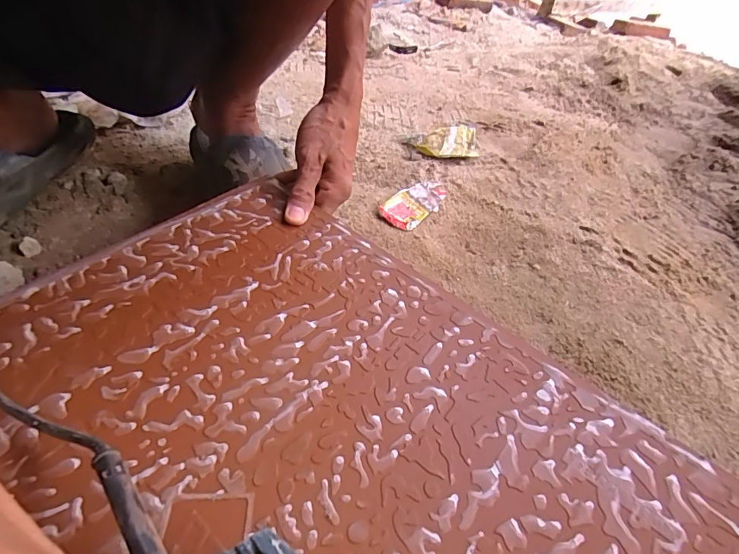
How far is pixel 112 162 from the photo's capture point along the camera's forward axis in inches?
25.76

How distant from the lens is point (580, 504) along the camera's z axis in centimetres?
26.3

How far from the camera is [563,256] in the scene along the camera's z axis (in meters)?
0.531

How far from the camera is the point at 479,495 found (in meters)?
0.262

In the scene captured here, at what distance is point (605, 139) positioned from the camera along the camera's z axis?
31.80 inches

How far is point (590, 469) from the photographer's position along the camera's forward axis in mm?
279

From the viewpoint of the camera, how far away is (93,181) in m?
0.590

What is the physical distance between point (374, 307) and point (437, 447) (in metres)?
0.122

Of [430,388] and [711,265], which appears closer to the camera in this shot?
[430,388]

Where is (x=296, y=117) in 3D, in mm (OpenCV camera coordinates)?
(-128, -279, 761)

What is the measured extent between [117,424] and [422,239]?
0.376 m

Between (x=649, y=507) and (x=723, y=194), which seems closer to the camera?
(x=649, y=507)

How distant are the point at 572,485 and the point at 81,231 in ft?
1.895

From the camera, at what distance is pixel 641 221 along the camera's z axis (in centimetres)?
61.5

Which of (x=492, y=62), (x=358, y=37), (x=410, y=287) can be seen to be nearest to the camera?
(x=410, y=287)

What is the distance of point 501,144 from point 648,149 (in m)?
0.346

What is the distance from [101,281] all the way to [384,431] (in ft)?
0.839

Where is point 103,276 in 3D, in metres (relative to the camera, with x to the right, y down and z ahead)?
(-0.217, 0.000, 0.354)

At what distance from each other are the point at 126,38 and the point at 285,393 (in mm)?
358

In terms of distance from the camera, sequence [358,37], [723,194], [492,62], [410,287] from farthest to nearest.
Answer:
[492,62] → [723,194] → [358,37] → [410,287]

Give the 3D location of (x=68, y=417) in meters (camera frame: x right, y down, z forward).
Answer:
(-0.190, 0.088, 0.273)

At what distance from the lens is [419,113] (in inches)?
32.88

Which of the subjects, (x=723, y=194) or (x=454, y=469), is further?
(x=723, y=194)
